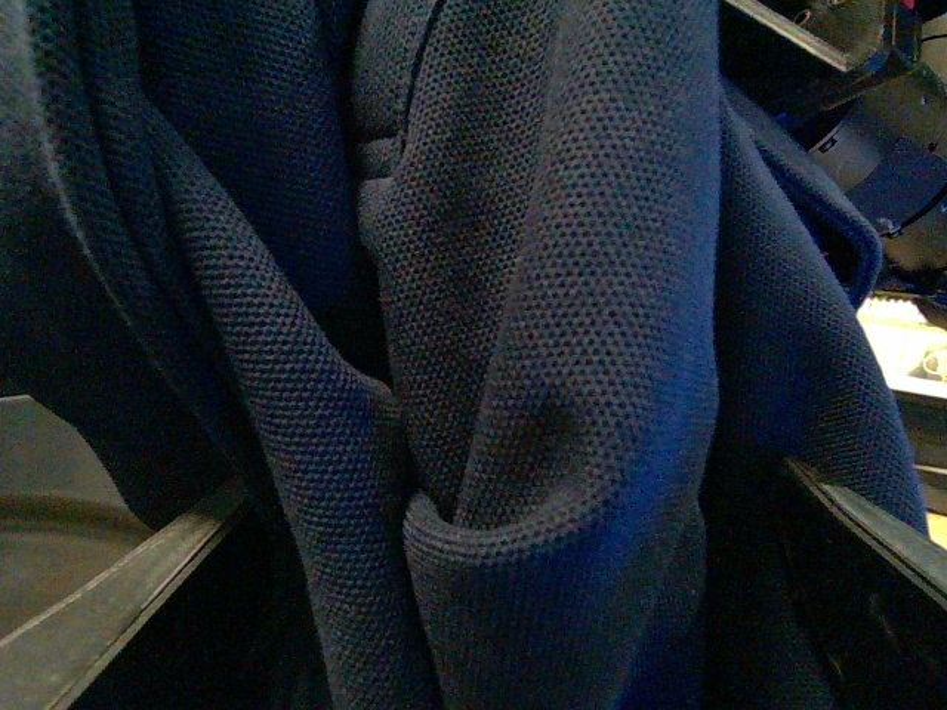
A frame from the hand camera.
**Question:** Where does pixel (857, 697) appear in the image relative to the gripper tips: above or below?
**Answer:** below

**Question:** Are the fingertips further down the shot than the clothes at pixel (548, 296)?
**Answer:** yes

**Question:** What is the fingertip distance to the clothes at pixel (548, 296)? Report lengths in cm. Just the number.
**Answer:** 4.9

